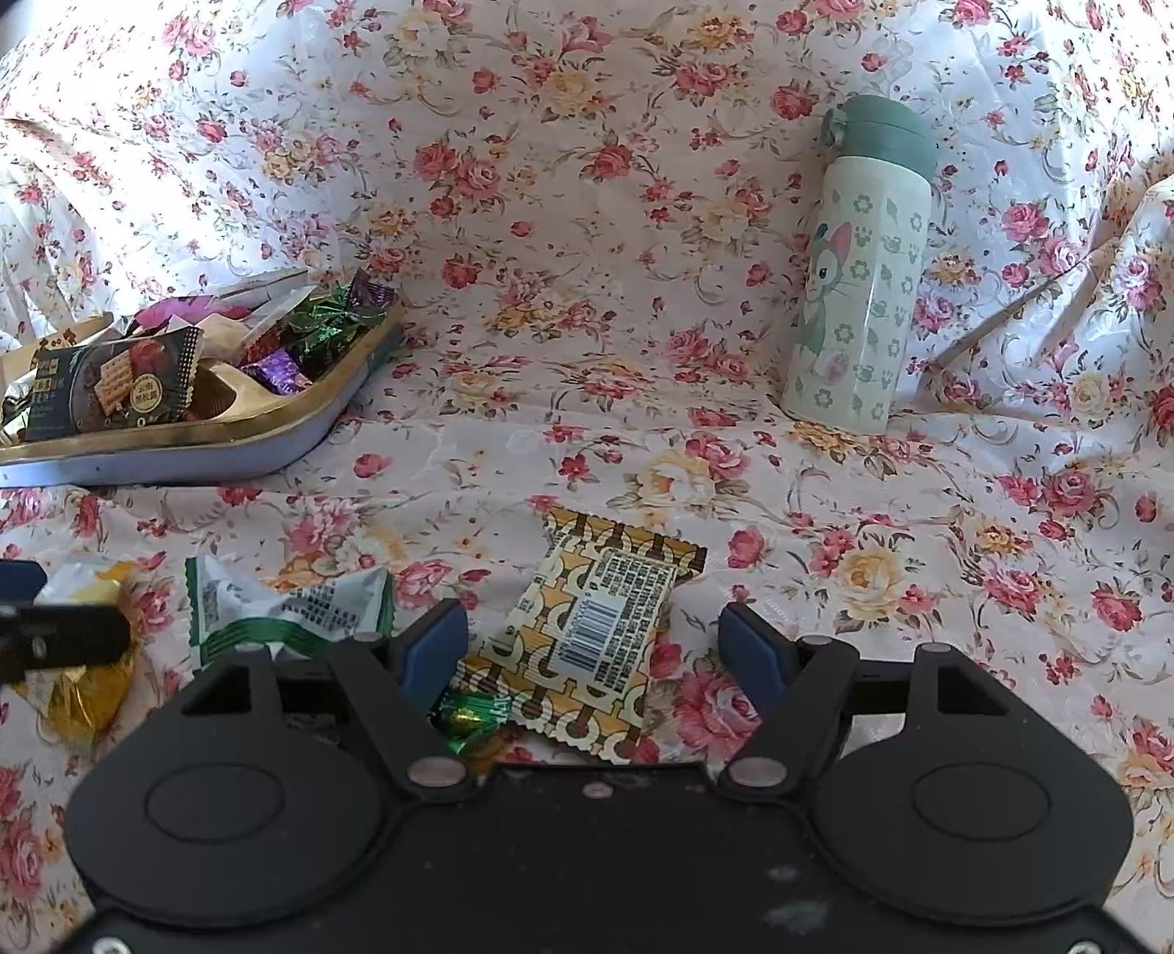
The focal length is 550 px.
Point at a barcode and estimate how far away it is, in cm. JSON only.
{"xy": [596, 614], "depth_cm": 13.9}
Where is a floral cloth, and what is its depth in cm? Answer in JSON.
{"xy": [585, 197], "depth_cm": 29.8}
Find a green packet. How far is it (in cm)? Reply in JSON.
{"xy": [238, 610], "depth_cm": 10.8}
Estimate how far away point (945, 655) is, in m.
0.079
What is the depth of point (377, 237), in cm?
32.4
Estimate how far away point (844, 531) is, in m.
0.191
